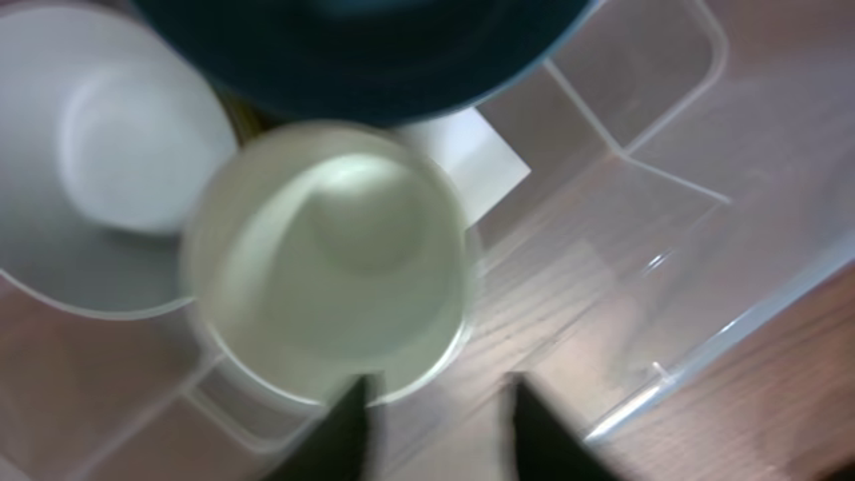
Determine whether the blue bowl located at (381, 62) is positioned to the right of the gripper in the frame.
No
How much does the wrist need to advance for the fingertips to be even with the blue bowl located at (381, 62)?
The blue bowl located at (381, 62) is 0.136 meters ahead.
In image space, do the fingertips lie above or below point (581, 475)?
The fingertips appear above point (581, 475) in the photo.
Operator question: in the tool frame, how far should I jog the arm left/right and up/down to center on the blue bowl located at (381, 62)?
The alignment correction needed for the blue bowl located at (381, 62) in the tool frame is 0.022 meters left and 0.059 meters up.
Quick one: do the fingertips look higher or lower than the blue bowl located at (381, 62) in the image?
The fingertips are lower in the image.
